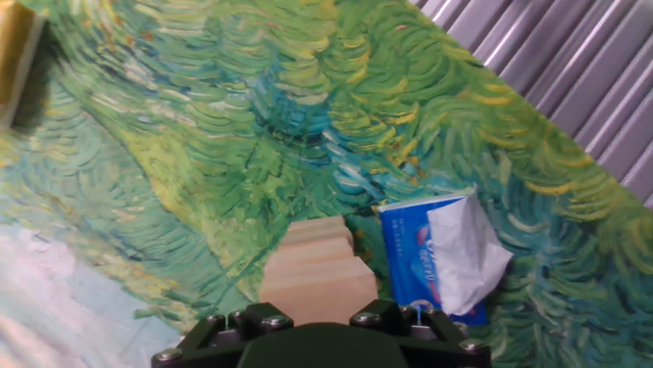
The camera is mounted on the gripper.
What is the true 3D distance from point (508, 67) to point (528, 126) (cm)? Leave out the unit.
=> 7.2
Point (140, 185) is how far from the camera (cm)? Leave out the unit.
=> 53.3
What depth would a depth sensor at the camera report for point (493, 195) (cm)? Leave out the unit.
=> 54.6
